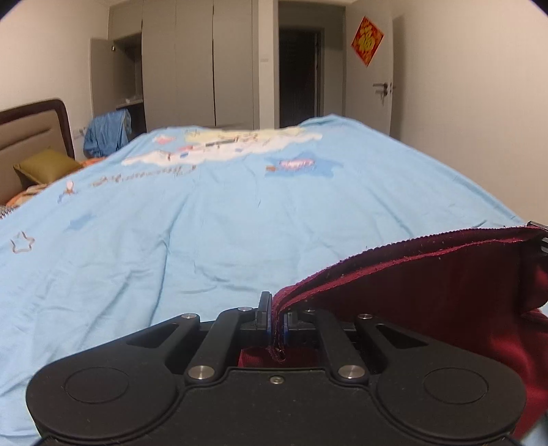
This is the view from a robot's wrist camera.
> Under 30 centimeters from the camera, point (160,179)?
no
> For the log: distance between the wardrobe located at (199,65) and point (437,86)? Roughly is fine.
233 centimeters
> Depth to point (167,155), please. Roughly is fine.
104 centimeters
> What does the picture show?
A black gripper at a dark red cloth on a light blue bed in a bedroom.
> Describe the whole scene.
A bed with a light blue, patterned cover fills much of a bedroom, and a dark red garment or cloth lies on it near the black gripper. Behind the bed are pale cabinet doors, a dark doorway and an open door with a red diamond-shaped decoration. At the left is part of a brown seat or headboard with an olive cushion.
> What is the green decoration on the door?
It's red, a diamond-shaped hanging or sticker.
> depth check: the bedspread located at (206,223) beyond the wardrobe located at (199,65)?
no
